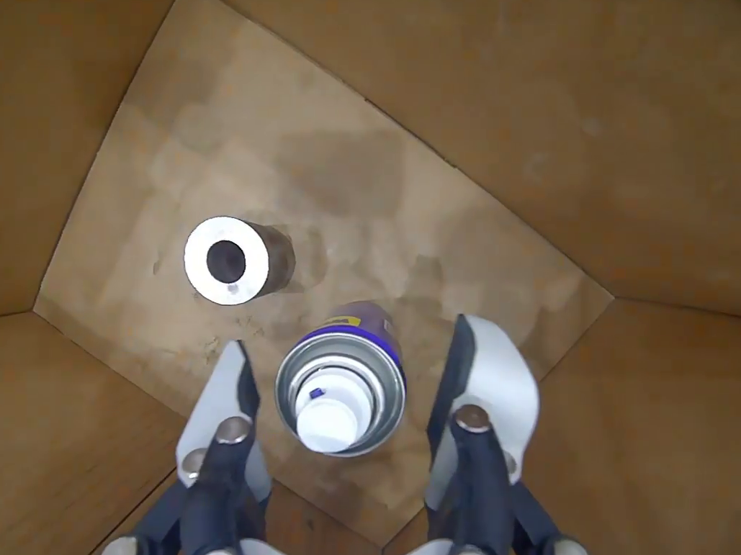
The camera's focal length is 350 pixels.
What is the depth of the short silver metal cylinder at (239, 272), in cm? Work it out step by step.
Real span ≈ 3.7 cm
Edge pixels: (239, 219), (239, 303)
Span in the image = 303 - 219 = 84 px
Distance = focal length * real span / span in the image = 350 * 3.7 / 84 = 15.4 cm
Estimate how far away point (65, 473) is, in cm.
16.2
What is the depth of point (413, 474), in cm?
23.2
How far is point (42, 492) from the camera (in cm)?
14.9
